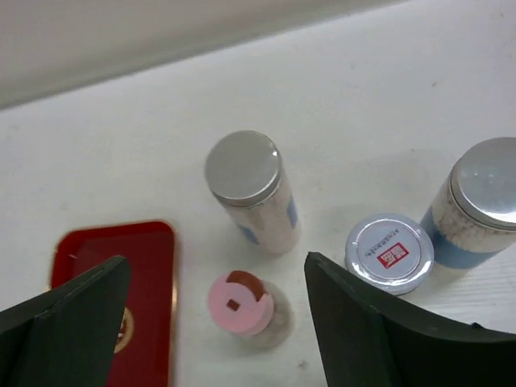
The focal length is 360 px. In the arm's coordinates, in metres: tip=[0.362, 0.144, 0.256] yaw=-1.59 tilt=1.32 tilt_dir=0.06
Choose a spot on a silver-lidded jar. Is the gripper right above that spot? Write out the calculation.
Silver-lidded jar: pixel (247, 181)
Where the gripper would land: (294, 331)
Gap right in the picture ≈ -0.004 m
Gap up in the picture ≈ 0.081 m
Picture right, in the arm's axes = (cos(yaw), sin(yaw)) = (cos(-1.59), sin(-1.59)) = (-0.019, -1.000)
Picture up, in the arm's axes = (-sin(yaw), cos(yaw)) = (1.000, -0.019)
Move = gap right × picture right + gap up × picture up = -0.004 × (-0.019, -1.000) + 0.081 × (1.000, -0.019) = (0.081, 0.002) m
New position = tip + move = (0.362, 0.144) + (0.081, 0.002) = (0.443, 0.146) m
Length of the move = √(0.081² + 0.002²) = 0.081 m
Lined up (within 0.02 m)? 0.081 ≥ 0.02, so no
